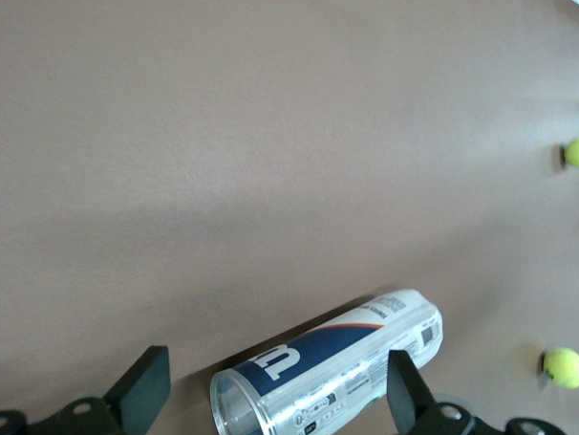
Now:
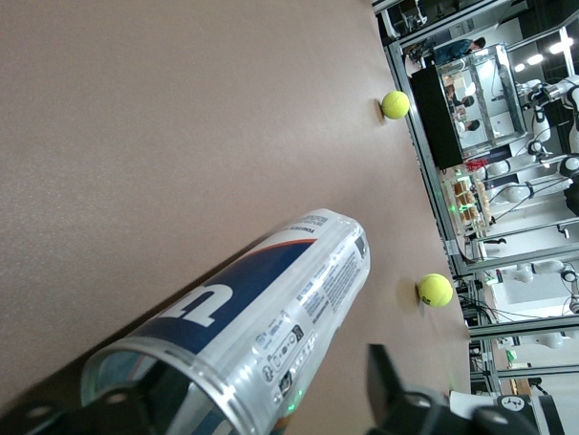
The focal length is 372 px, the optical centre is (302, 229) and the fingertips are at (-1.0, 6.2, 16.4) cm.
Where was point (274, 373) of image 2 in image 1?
[303, 420]
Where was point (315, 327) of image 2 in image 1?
[348, 397]
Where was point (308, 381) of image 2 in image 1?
[332, 431]
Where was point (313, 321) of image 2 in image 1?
[348, 393]
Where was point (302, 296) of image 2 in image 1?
[346, 373]
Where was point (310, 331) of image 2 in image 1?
[343, 399]
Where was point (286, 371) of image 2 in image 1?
[312, 421]
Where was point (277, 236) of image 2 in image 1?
[355, 314]
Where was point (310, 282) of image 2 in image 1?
[358, 363]
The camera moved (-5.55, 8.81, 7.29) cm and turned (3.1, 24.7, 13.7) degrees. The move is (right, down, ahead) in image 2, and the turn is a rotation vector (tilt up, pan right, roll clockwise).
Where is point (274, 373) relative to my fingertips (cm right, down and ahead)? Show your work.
Same point in image 1: (303, 420)
Lens distortion: small
With the camera's turn undone = (303, 420) rotated by (-3.1, -24.7, -13.7) degrees = (187, 475)
Shift in y = 475 − 373 = 102 px
Pixels from centre = 475 − 229 = 246 px
Depth = (focal length × move down − pixels from centre × move ahead) / shift = (372 × 8.81 − 246 × 7.29) / 102 = (3277.32 − 1793.34) / 102 = 1483.98 / 102 = 14.5 cm
Right of the camera = (x − centre x) × depth / focal length = (274 − 302) × 14.5 / 372 = -1.1 cm
Down from the camera = (y − centre y) × depth / focal length = (373 − 229) × 14.5 / 372 = 5.6 cm
From the fingertips = (right, down, depth) − fingertips = (-1.1, 5.6, 14.5) − (-1.0, 6.2, 16.4) = (-0.1, -0.6, -1.9) cm
Would closing now pinch that exact spot? yes
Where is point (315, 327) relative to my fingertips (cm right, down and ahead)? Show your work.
Same point in image 1: (348, 397)
Lens distortion: small
With the camera's turn undone = (348, 397) rotated by (-3.1, -24.7, -13.7) degrees = (228, 428)
Shift in y = 428 − 327 = 101 px
Pixels from centre = 428 − 229 = 199 px
Depth = (focal length × move down − pixels from centre × move ahead) / shift = (372 × 8.81 − 199 × 7.29) / 101 = (3277.32 − 1450.71) / 101 = 1826.61 / 101 = 18.1 cm
Right of the camera = (x − centre x) × depth / focal length = (315 − 302) × 18.1 / 372 = 0.6 cm
Down from the camera = (y − centre y) × depth / focal length = (327 − 229) × 18.1 / 372 = 4.8 cm
From the fingertips = (right, down, depth) − fingertips = (0.6, 4.8, 18.1) − (-1.0, 6.2, 16.4) = (1.6, -1.4, 1.7) cm
Would closing now pinch that exact spot? no
